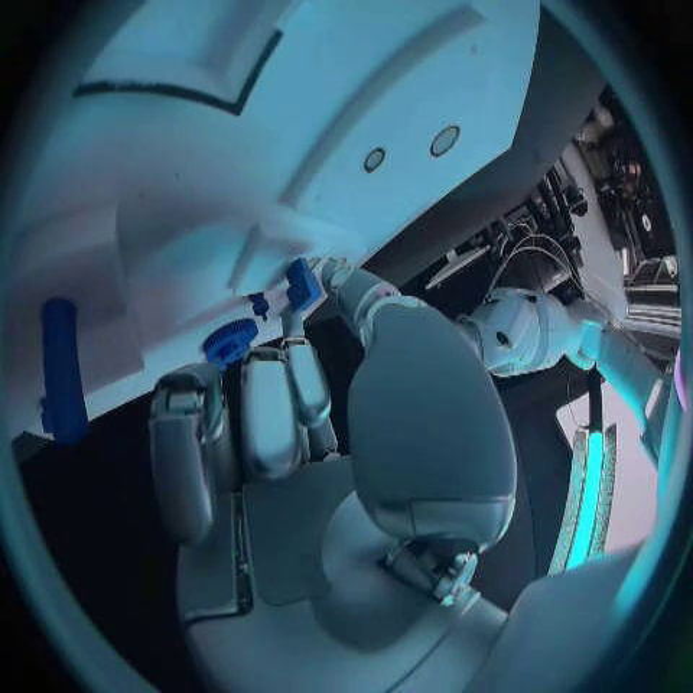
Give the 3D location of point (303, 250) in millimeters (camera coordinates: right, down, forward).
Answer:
(-26, -53, 127)

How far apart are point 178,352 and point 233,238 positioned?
12.6 cm

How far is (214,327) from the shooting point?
0.153 metres

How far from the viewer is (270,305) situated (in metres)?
0.189

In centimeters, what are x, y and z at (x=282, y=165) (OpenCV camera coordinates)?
(-2.4, -6.0, 6.5)

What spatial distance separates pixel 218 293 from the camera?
0.116 metres

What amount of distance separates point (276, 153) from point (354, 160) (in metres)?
0.037

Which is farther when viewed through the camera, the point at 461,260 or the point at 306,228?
the point at 461,260

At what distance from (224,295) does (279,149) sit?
0.093m

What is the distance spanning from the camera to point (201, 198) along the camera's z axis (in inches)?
2.12

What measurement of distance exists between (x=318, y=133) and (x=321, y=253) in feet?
0.275

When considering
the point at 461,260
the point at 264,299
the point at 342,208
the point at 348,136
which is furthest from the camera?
the point at 461,260

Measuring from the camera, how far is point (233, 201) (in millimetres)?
65

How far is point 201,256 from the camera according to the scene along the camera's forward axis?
78 millimetres

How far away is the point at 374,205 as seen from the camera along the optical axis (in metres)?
0.122

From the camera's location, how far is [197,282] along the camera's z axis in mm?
91

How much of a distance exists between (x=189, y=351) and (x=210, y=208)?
14.8 cm

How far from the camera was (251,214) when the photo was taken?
0.078m

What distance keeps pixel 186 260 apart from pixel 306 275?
0.074 meters

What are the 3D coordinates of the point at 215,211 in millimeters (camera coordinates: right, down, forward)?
(-52, -45, 64)

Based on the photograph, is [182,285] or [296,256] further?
[296,256]

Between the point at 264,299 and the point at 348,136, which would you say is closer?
the point at 348,136

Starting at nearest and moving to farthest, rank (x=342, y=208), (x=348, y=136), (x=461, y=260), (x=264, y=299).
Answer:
1. (x=348, y=136)
2. (x=342, y=208)
3. (x=264, y=299)
4. (x=461, y=260)
